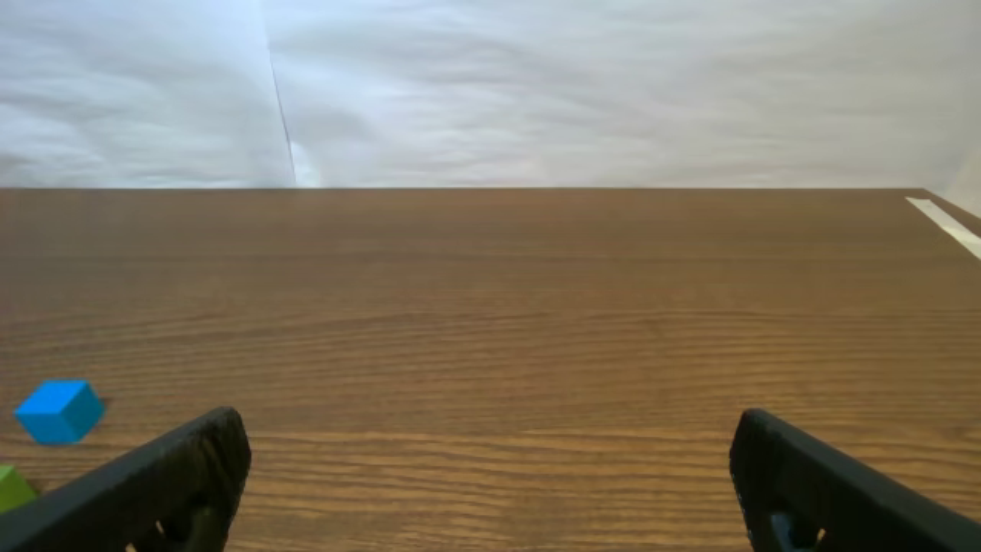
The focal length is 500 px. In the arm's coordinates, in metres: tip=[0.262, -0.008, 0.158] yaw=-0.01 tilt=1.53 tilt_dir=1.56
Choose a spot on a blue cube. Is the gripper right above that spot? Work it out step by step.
Blue cube: at (59, 413)
Spot straight below the gripper: below the image
Offset right in the image ≈ -0.254 m
Offset up in the image ≈ 0.137 m
Image right, in the arm's axes = (cos(yaw), sin(yaw)) = (cos(-0.01), sin(-0.01)) = (1.000, -0.010)
Image up, in the arm's axes = (-sin(yaw), cos(yaw)) = (0.010, 1.000)
Move = offset right × image right + offset up × image up = -0.254 × (1.000, -0.010) + 0.137 × (0.010, 1.000) = (-0.253, 0.140) m
Target = tip + move = (0.262, -0.008) + (-0.253, 0.140) = (0.009, 0.132) m
Length of the move = √((-0.253)² + 0.140²) = 0.289 m
Lined up (within 0.02 m)? 0.289 ≥ 0.02, so no
